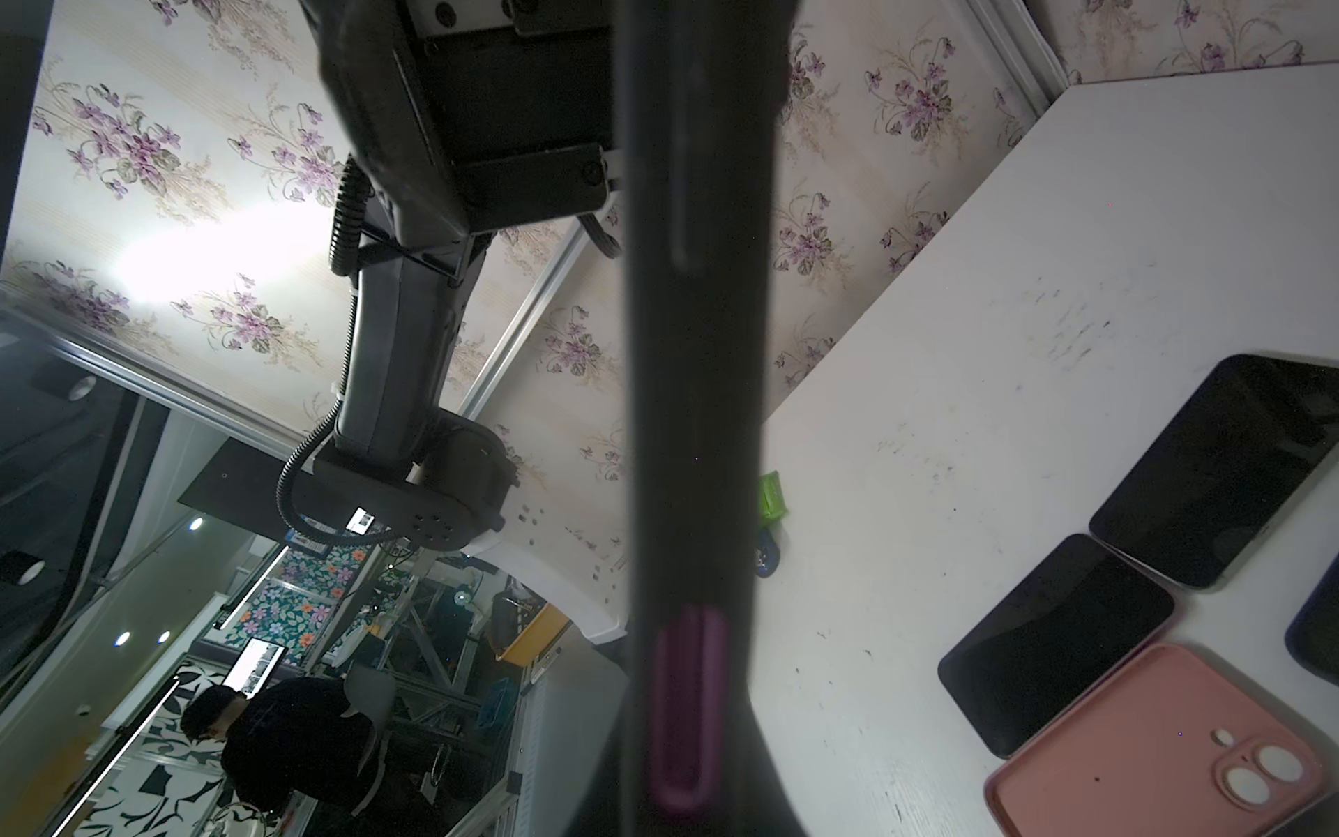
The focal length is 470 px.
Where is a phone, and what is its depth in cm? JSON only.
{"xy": [1085, 608], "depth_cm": 31.3}
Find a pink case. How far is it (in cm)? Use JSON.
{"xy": [1123, 771], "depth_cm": 26.6}
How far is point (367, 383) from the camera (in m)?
0.333
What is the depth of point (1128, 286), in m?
0.402
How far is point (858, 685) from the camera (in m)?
0.418
